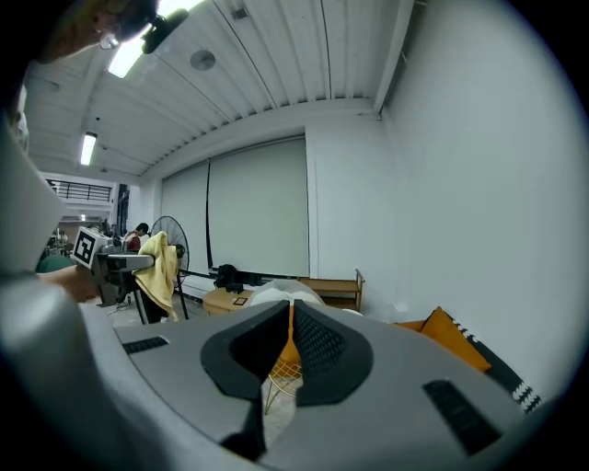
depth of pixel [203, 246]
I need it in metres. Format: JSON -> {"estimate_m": 2.3}
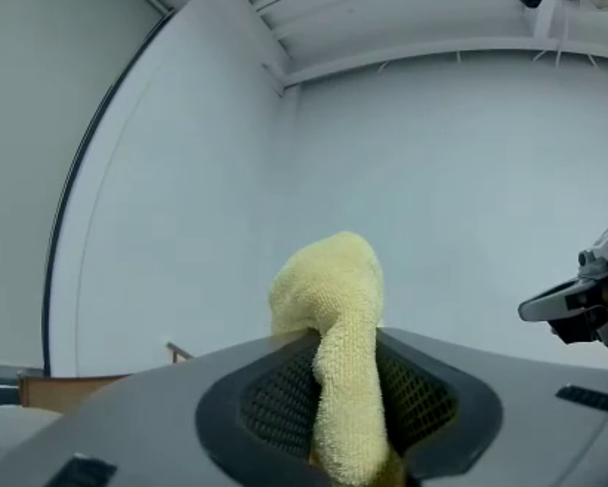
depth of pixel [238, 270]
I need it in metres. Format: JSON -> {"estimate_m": 1.5}
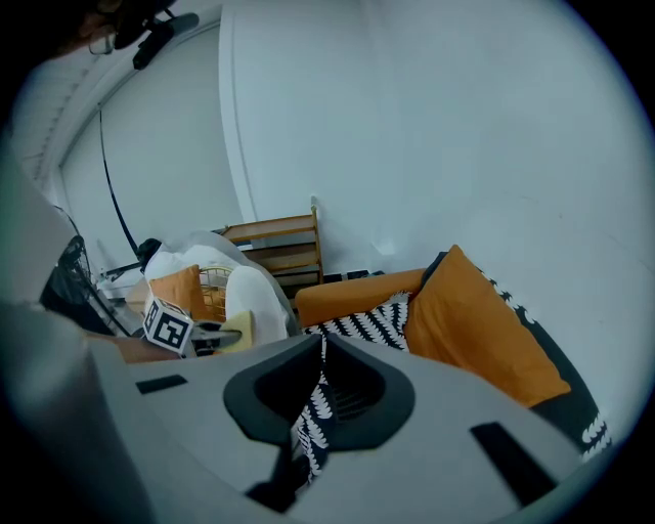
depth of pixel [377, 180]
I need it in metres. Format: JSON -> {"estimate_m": 1.0}
